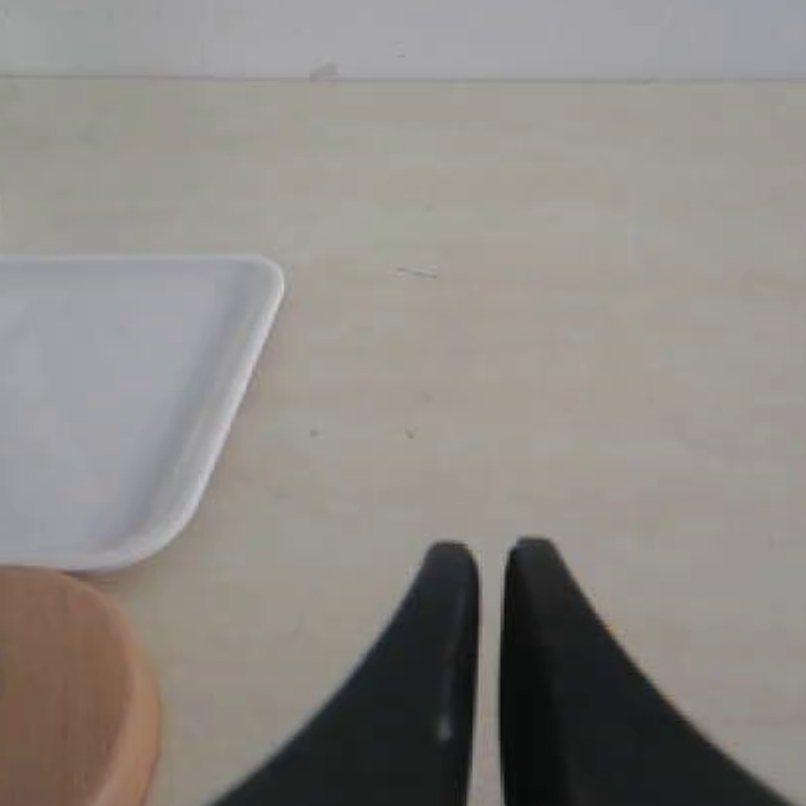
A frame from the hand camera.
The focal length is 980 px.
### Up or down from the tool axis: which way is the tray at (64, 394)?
down

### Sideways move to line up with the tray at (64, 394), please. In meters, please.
0.179 m left

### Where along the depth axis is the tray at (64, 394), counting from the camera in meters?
0.415 m

